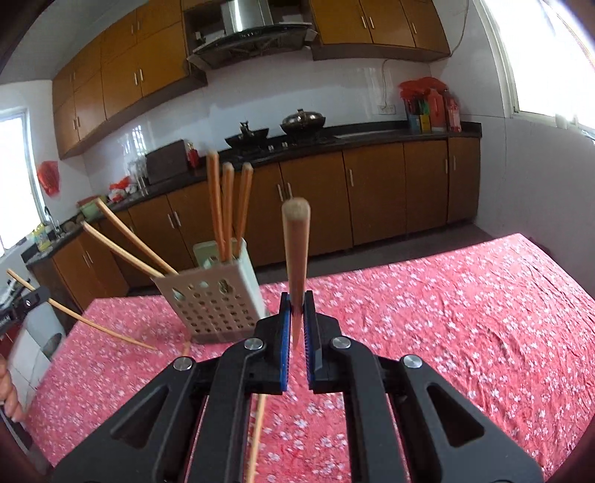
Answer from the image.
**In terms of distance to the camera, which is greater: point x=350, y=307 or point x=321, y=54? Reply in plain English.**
It's point x=321, y=54.

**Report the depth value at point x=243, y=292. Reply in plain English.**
Somewhere near 0.28 m.

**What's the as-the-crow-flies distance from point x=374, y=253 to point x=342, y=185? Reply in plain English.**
My estimate is 0.53 m.

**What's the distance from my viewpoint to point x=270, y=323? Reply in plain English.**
Somewhere near 0.10 m.

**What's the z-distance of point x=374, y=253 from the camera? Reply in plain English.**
Maybe 1.54 m.

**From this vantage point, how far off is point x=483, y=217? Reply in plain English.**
1.42 m or so.

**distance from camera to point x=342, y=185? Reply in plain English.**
It's about 1.36 m away.

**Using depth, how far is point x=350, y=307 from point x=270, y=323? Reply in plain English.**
About 0.28 m.

